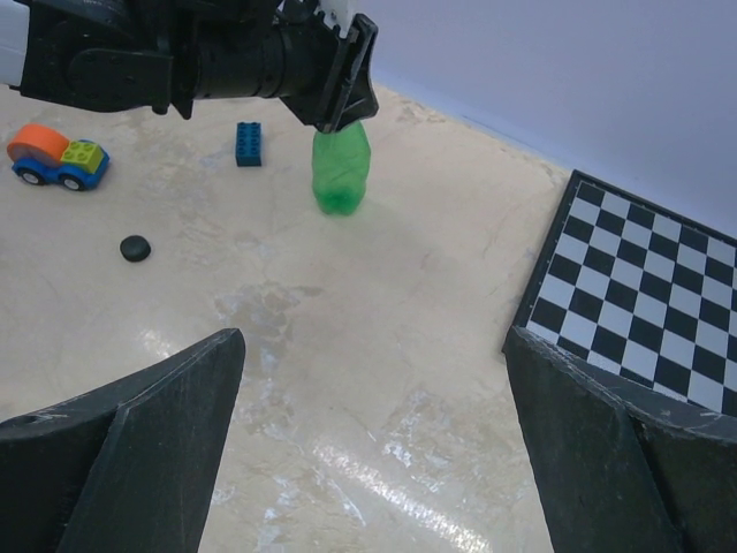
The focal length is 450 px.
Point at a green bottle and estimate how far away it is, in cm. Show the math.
Pixel: (341, 154)
Opposite edges: (312, 168), (369, 168)
Span in the image = 369 - 312 = 57 px
Physical span ≈ 6.4 cm
Distance from the camera = focal length * physical span / span in the image = 450 * 6.4 / 57 = 50.5 cm
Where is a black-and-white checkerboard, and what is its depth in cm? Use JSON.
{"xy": [630, 290], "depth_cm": 53.2}
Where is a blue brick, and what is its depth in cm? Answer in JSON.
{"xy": [249, 131], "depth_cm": 59.9}
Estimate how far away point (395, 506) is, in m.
0.41
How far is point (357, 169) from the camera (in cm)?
50.3
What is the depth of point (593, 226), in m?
0.58
